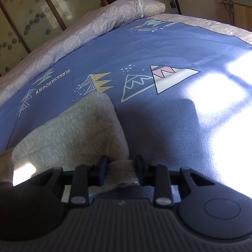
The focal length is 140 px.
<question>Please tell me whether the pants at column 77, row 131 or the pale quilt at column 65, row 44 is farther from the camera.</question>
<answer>pale quilt</answer>
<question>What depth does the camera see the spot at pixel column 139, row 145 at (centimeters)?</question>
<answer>17.9</answer>
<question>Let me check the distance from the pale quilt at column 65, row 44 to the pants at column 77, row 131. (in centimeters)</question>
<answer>68.3</answer>
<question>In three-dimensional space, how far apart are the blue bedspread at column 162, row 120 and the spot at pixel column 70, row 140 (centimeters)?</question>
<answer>11.8</answer>
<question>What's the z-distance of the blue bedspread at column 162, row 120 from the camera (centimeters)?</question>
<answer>19.0</answer>
